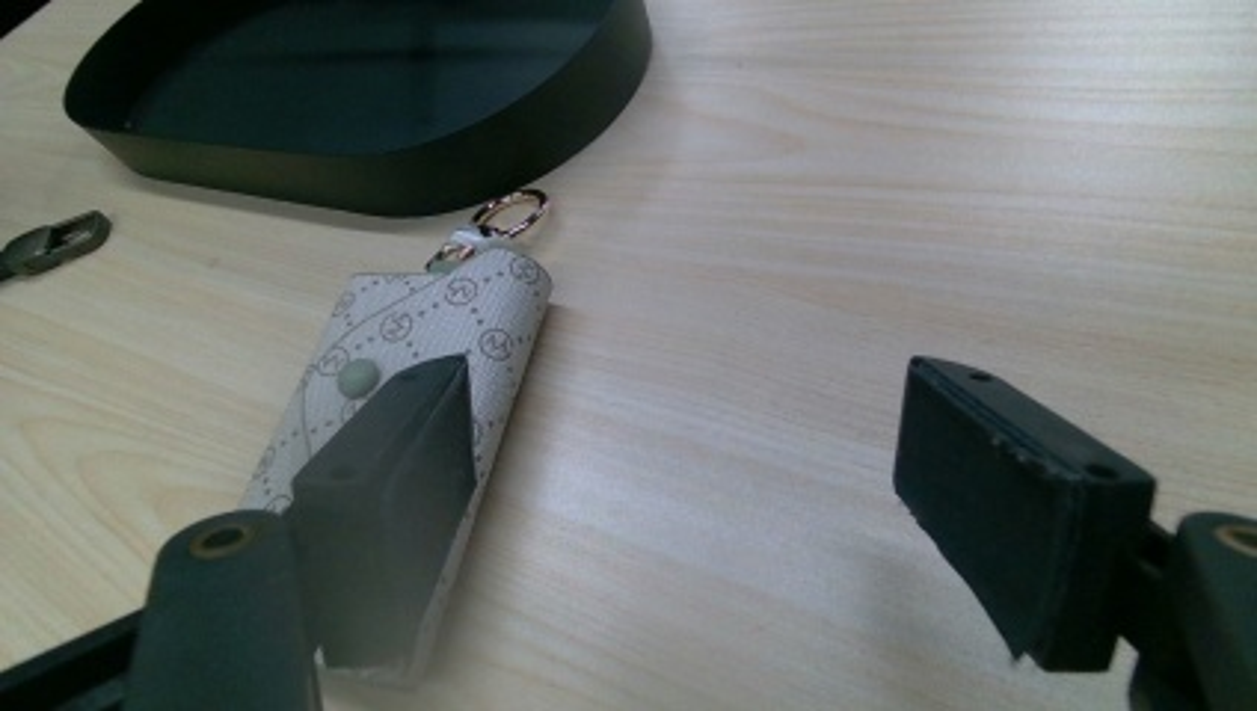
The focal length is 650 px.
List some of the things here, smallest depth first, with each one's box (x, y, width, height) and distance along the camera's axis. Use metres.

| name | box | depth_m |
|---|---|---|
| white patterned key pouch | [240, 190, 311, 494] | 0.167 |
| dark metal clasp | [427, 190, 124, 83] | 0.202 |
| dark metal clasp | [0, 210, 110, 66] | 0.273 |
| black oval tray | [65, 0, 587, 216] | 0.274 |

